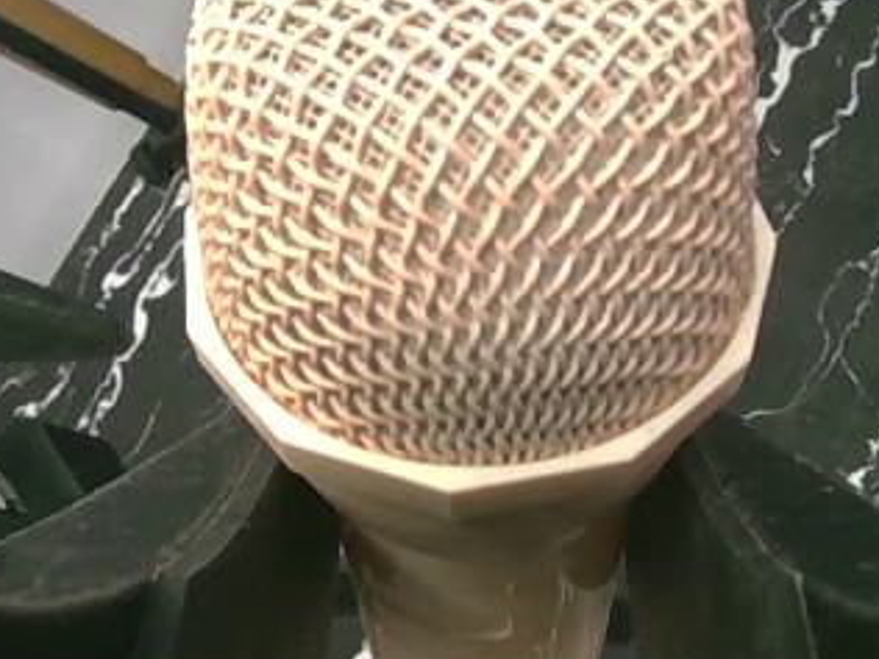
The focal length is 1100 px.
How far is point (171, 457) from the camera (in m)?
0.10
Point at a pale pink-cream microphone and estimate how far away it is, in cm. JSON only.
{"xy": [479, 240], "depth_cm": 7.0}
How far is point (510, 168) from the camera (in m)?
0.07
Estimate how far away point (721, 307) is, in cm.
8.3
